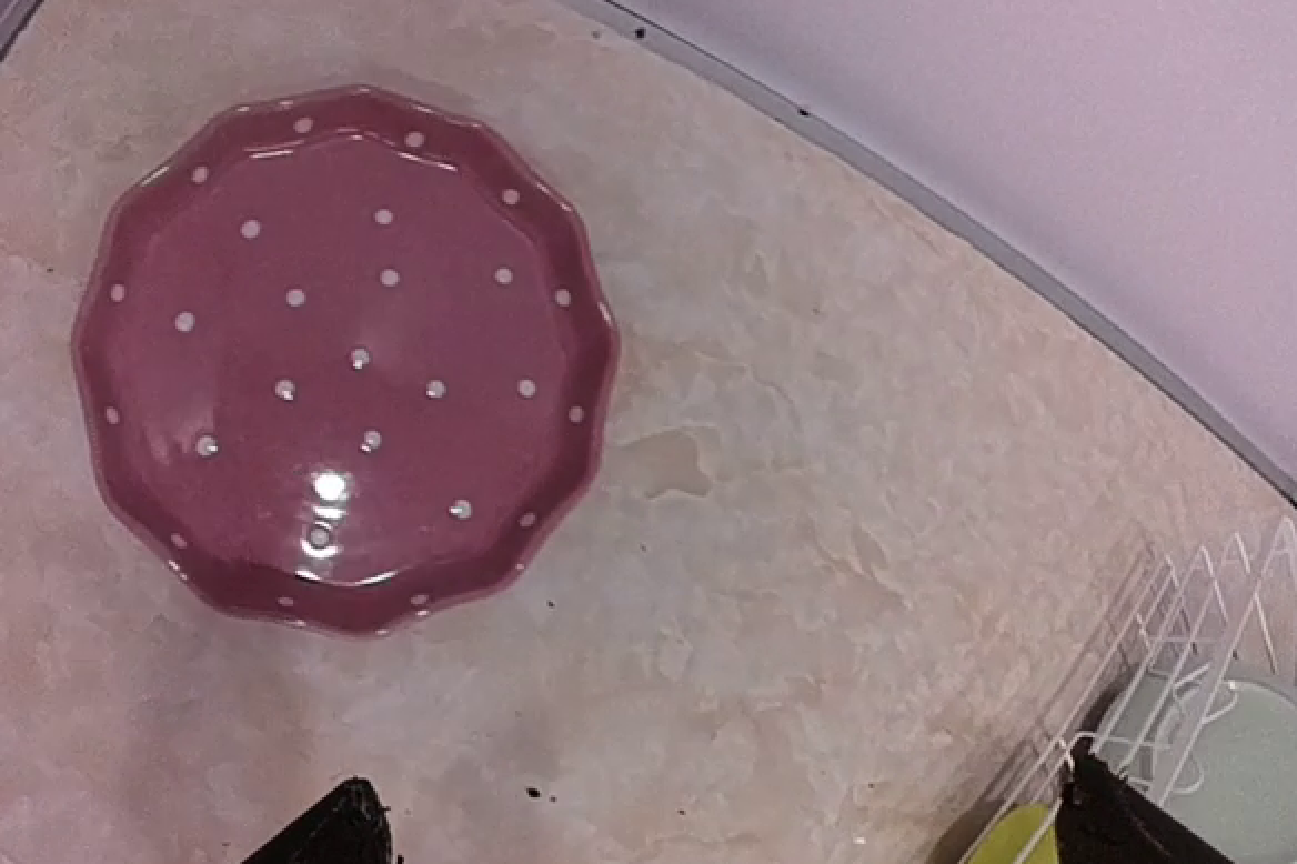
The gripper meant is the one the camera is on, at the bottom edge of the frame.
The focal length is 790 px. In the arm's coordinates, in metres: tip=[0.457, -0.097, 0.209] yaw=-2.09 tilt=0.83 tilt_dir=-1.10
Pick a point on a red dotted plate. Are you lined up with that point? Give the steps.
Red dotted plate: pixel (347, 334)
Spot straight below the gripper: (439, 687)
Offset right in the picture ~ -0.039 m
Offset up in the picture ~ 0.121 m
Picture right, in the arm's axes = (cos(yaw), sin(yaw)) = (cos(-2.09), sin(-2.09)) = (-0.496, -0.868)
Picture up, in the arm's axes = (-sin(yaw), cos(yaw)) = (0.868, -0.496)
Move = offset right * picture right + offset up * picture up = -0.039 * (-0.496, -0.868) + 0.121 * (0.868, -0.496) = (0.124, -0.026) m
Target = tip + move = (0.457, -0.097) + (0.124, -0.026) = (0.581, -0.123) m
Length of the move = sqrt(0.124**2 + (-0.026)**2) = 0.127 m
Lined up (within 0.02 m)? 0.127 >= 0.02, so no
